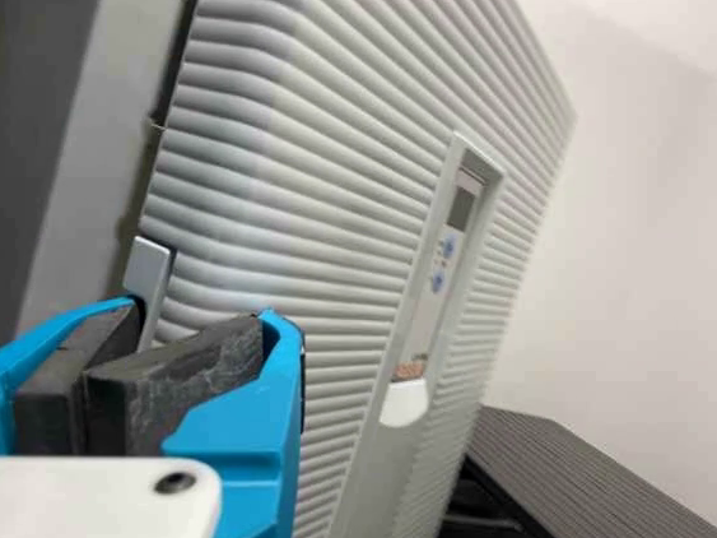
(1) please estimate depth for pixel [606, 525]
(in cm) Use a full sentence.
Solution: The range from the camera to pixel [606, 525] is 46.5 cm.
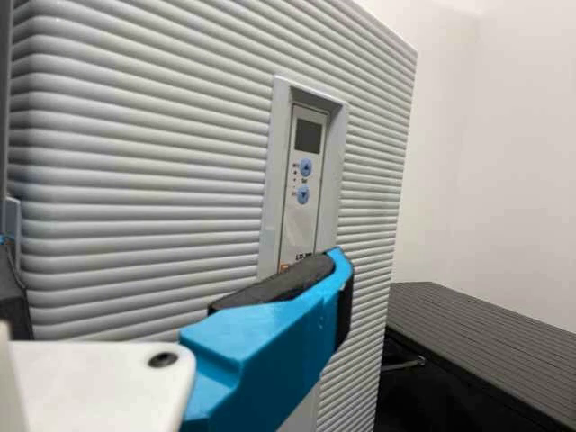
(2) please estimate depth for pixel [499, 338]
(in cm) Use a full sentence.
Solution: The range from the camera to pixel [499, 338] is 47.3 cm.
